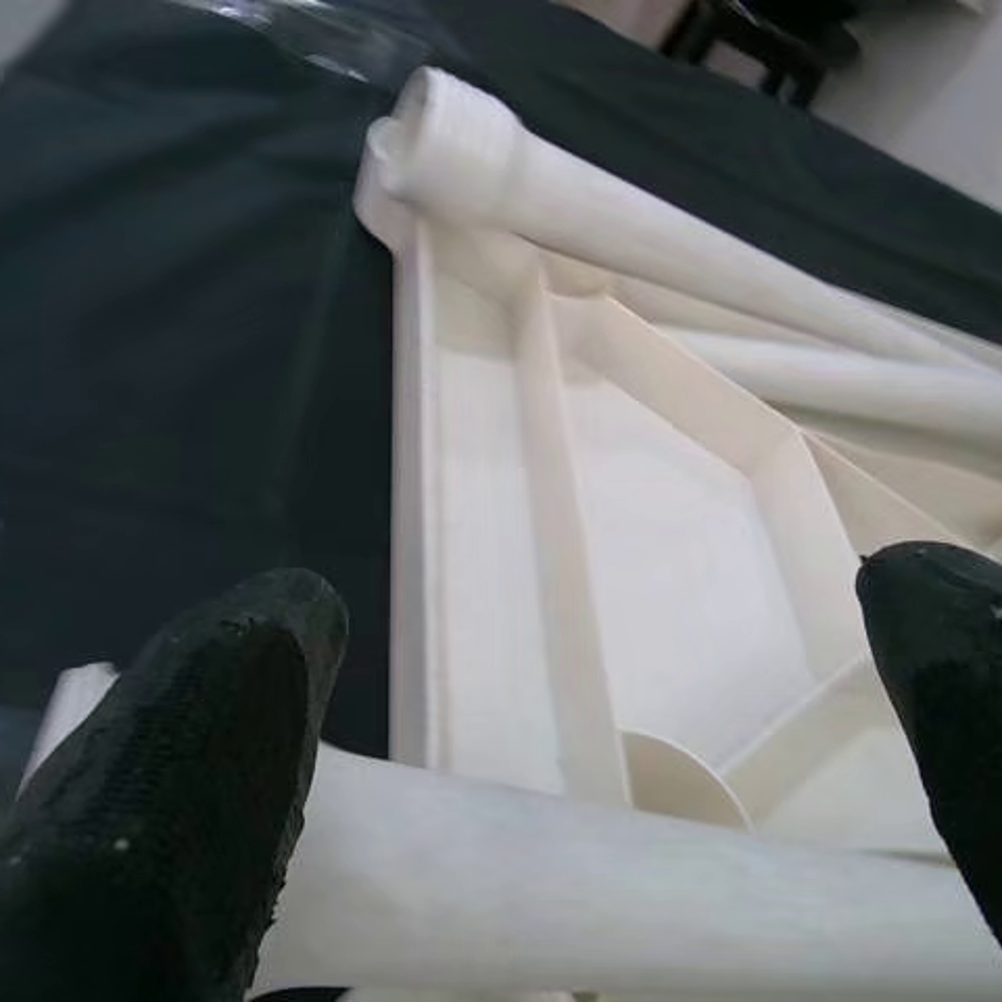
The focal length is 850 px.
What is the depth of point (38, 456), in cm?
25.8
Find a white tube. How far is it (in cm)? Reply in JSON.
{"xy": [944, 397], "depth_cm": 41.6}
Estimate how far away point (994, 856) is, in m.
0.07
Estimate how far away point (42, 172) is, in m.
0.33
